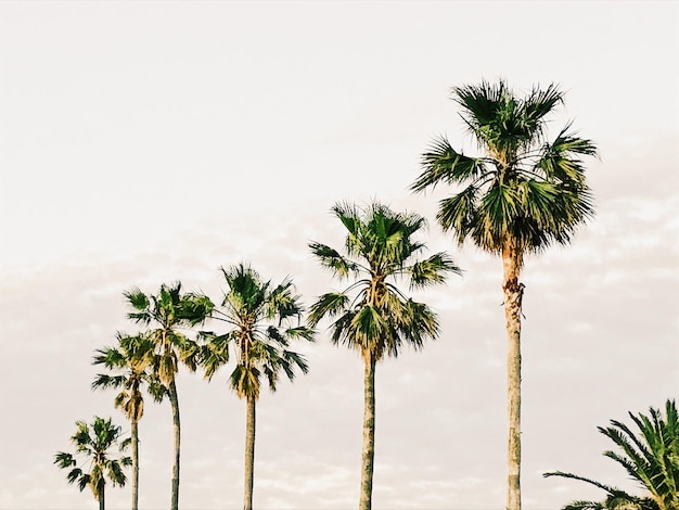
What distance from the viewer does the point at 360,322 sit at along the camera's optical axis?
46.0m

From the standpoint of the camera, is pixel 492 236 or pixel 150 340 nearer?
pixel 492 236

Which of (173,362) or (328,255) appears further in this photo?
(173,362)

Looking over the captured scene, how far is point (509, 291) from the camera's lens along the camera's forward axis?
3753cm

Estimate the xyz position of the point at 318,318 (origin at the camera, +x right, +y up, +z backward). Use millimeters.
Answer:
(-837, -2510, -47219)

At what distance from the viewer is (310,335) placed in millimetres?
56094

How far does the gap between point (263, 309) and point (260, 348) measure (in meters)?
2.00

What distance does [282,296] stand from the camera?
184ft

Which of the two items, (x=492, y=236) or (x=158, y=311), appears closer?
(x=492, y=236)

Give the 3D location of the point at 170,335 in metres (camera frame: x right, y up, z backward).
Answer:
(-8.97, -4.30, -63.47)

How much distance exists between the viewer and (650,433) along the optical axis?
1769 inches

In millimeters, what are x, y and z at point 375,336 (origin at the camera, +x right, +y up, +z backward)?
(1390, -3133, -45656)

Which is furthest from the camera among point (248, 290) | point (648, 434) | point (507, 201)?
point (248, 290)

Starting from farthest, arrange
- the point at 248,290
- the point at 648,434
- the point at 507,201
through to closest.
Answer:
the point at 248,290 → the point at 648,434 → the point at 507,201

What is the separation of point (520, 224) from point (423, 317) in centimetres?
948

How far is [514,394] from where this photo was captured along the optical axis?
36.6 metres

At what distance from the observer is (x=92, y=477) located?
79.8m

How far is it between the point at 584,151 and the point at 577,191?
56.0 inches

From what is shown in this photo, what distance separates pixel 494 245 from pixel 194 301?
23024 mm

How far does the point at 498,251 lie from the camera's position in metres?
38.7

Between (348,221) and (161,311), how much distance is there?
65.3 feet

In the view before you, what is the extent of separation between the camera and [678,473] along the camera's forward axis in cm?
4422

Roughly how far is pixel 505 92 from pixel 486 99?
0.72 m
